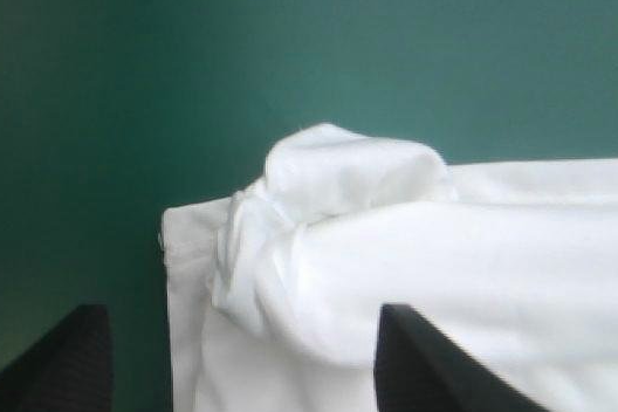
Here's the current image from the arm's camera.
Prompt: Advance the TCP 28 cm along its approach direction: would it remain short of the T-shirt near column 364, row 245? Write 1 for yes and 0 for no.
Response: 0

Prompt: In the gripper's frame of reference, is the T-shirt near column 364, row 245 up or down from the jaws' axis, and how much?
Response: It's 3.2 cm down in the gripper's frame.

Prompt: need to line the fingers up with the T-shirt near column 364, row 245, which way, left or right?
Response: Should be right.

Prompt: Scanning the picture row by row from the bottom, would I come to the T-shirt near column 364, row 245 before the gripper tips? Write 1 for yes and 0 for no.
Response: 0.

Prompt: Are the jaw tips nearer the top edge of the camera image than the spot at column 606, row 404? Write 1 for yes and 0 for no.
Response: 1.

